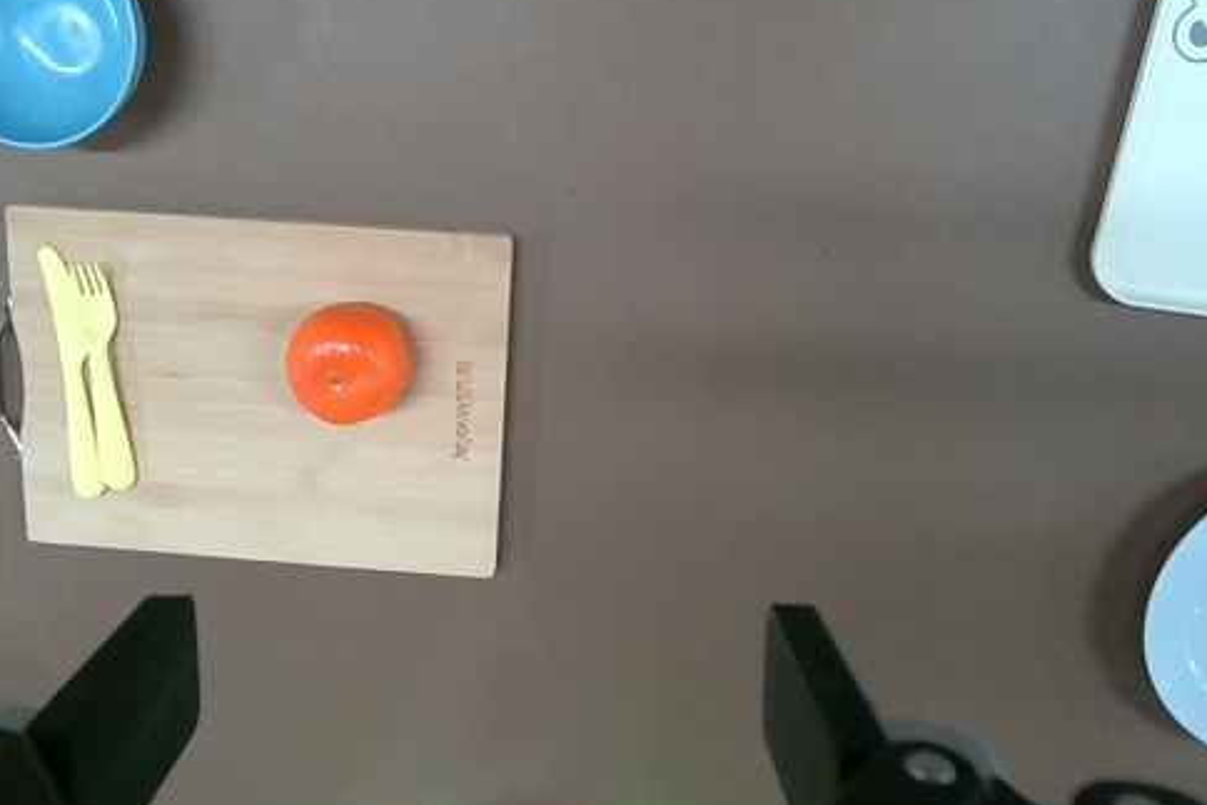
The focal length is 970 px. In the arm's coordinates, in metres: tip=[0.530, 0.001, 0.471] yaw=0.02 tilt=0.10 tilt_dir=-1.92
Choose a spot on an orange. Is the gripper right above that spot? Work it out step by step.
Orange: at (350, 367)
Spot straight below the gripper: (553, 258)
Offset right in the image ≈ -0.122 m
Offset up in the image ≈ -0.055 m
Image right, in the arm's axes = (cos(yaw), sin(yaw)) = (cos(0.02), sin(0.02)) = (1.000, 0.020)
Image up, in the arm's axes = (-sin(yaw), cos(yaw)) = (-0.020, 1.000)
Move = offset right × image right + offset up × image up = -0.122 × (1.000, 0.020) + (-0.055) × (-0.020, 1.000) = (-0.121, -0.057) m
New position = tip + move = (0.530, 0.001) + (-0.121, -0.057) = (0.409, -0.056) m
Distance to move = √((-0.121)² + (-0.057)²) = 0.134 m
Lined up (within 0.02 m)? 0.134 ≥ 0.02, so no
